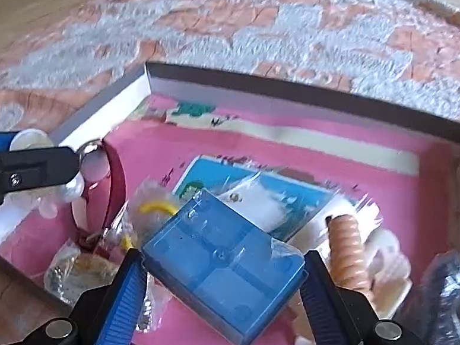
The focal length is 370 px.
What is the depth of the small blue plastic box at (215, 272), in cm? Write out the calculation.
Real size: about 3.0 cm
Endpoints: (188, 306), (254, 226)
Size in pixels = sqrt((254 - 188)^2 + (306 - 226)^2) = 104 px
Distance from the camera = focal length * real size / size in pixels = 370 * 3.0 / 104 = 10.7 cm
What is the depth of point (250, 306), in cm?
9.3
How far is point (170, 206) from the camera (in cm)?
20.1
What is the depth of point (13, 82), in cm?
43.5
